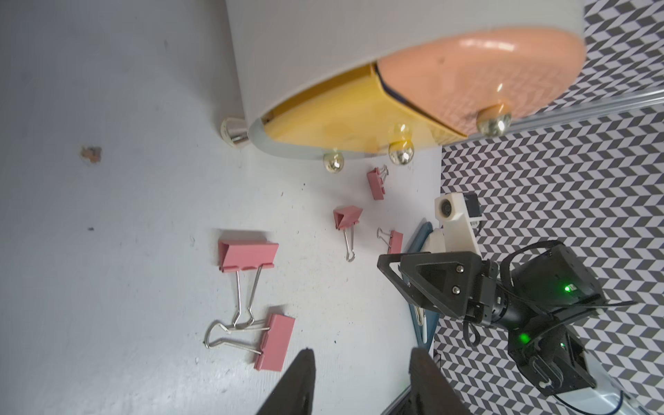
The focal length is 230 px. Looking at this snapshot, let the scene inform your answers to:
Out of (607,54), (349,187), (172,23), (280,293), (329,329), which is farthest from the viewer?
(607,54)

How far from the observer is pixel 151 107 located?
0.568 feet

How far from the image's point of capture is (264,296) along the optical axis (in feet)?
0.821

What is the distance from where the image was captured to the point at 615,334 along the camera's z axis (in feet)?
1.883

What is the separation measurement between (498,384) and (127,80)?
979mm

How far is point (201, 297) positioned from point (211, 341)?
0.040 meters

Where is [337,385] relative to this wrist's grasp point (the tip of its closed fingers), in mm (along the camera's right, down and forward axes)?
(-24, 178, 255)

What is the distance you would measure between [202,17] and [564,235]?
0.881m

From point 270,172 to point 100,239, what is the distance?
5.66 inches

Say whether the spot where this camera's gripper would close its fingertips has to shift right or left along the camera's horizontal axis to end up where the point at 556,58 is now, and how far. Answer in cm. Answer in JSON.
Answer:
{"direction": "right", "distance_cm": 8.2}

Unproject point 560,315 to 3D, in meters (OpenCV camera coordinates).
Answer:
(0.246, 0.102, 0.275)

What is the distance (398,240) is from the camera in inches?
20.48

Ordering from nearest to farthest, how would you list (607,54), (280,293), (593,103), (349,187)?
(280,293) < (349,187) < (607,54) < (593,103)

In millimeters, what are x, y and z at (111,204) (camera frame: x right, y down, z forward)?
(-162, -12, 156)

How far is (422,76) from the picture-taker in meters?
0.088

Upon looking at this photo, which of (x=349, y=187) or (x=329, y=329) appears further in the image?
(x=349, y=187)

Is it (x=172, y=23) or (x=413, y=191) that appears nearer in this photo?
(x=172, y=23)

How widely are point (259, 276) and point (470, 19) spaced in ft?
0.812

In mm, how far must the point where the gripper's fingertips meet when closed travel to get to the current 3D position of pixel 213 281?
169

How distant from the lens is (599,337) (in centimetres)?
59.0

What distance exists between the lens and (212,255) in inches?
8.15

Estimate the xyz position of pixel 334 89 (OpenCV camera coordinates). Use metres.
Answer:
(-0.007, -0.053, 0.097)

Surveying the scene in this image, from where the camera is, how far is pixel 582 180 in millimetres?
651

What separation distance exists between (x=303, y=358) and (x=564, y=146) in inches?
36.14

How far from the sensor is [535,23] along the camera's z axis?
8.3 centimetres

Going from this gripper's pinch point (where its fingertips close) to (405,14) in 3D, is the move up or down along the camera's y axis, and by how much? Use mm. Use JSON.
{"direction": "up", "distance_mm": 118}

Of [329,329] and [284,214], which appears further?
[329,329]
